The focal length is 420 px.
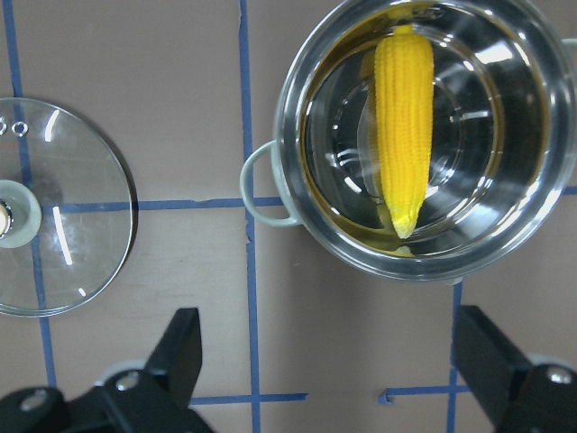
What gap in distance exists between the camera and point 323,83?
1.272 feet

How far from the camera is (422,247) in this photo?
0.374m

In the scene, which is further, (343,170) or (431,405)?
(431,405)

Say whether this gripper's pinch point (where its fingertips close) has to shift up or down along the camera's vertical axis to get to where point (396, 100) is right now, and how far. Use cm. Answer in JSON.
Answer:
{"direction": "up", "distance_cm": 13.9}

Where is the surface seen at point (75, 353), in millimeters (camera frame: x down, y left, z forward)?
(159, 254, 484)

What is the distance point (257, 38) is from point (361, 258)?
0.254 meters

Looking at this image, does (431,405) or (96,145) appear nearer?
(96,145)

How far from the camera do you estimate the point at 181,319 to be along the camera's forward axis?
13.3cm

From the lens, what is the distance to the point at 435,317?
19.30 inches

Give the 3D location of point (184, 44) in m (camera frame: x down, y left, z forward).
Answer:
(-0.176, 0.115, 0.434)

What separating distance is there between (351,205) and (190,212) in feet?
0.573

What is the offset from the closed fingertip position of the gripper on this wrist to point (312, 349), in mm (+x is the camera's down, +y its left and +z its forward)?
(118, -8, 332)

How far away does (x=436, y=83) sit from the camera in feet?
1.358

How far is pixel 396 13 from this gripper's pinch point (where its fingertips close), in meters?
0.266

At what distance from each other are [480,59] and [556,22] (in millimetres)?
145

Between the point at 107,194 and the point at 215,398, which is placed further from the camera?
the point at 215,398

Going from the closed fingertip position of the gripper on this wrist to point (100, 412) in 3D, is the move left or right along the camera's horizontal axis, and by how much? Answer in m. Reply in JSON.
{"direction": "left", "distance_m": 0.055}

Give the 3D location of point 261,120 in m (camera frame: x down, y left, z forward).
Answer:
(-0.101, 0.036, 0.448)

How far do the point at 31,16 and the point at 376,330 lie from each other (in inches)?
19.61

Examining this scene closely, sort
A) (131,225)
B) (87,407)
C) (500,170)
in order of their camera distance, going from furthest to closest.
(131,225), (500,170), (87,407)

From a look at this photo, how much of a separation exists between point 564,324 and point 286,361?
332mm

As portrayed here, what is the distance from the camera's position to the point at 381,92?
0.375 m

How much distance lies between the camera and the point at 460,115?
1.375 feet

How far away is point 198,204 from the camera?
461 millimetres

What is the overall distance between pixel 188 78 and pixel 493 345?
40.5 cm

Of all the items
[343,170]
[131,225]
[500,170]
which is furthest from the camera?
[131,225]

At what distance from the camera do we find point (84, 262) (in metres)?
0.468
